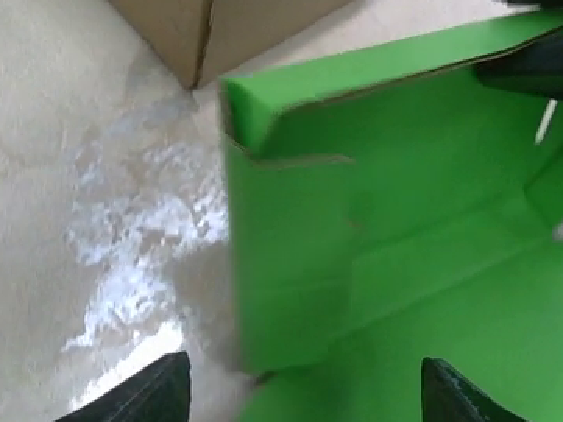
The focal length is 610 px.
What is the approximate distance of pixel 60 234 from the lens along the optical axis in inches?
7.36

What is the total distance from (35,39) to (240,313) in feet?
0.394

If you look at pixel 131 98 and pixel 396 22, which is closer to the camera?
pixel 131 98

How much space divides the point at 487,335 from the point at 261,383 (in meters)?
0.082

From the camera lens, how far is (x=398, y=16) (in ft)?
0.834

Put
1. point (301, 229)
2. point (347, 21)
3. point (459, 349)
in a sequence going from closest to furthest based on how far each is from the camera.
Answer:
point (301, 229), point (459, 349), point (347, 21)

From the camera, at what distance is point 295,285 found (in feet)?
0.493

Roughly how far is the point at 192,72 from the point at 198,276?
0.067m

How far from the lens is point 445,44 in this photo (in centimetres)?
14.5

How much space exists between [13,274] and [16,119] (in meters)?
0.050

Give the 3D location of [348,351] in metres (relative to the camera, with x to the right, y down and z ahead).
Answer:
(0.022, 0.045, 0.192)

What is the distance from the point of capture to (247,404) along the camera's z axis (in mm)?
178

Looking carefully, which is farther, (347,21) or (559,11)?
(347,21)

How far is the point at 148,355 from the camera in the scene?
17.8 cm

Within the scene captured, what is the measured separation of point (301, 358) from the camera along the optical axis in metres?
0.175

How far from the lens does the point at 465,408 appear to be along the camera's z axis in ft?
0.330

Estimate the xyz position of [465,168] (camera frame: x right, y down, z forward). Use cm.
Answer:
(6.1, -1.4, 19.8)

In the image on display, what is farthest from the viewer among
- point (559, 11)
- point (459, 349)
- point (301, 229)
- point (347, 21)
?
point (347, 21)

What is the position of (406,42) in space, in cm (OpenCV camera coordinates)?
(2.9, -3.9, 14.4)

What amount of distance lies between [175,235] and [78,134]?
4.4cm

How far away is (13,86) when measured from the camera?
202 mm

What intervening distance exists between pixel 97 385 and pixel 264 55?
12.9 centimetres

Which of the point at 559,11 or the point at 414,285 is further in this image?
the point at 414,285
